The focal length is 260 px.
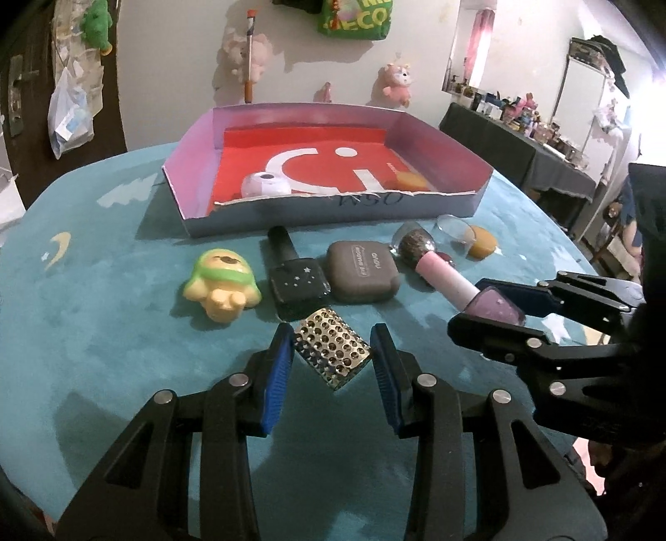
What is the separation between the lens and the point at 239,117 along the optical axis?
12.27 inches

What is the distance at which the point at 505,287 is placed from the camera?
131 millimetres

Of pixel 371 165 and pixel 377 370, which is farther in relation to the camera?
pixel 371 165

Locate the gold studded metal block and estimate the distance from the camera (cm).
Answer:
(332, 354), 9.9 cm

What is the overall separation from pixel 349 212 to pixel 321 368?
14.8 centimetres

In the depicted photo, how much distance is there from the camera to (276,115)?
32.7cm

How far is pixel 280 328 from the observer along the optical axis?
0.354ft

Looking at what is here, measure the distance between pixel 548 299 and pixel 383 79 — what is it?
1.39 meters

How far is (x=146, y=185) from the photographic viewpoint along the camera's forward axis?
25.5cm

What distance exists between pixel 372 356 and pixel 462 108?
5.171 feet

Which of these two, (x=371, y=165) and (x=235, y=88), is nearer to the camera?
(x=371, y=165)

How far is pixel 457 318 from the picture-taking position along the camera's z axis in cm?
11.8

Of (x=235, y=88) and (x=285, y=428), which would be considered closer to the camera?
(x=285, y=428)

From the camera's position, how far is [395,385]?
0.07 m

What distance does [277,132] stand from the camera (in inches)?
13.24

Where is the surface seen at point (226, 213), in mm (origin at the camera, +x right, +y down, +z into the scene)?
(-78, -39, 179)

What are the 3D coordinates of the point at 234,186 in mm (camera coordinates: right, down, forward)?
(-105, -86, 258)

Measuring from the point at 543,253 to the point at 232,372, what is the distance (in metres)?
0.36
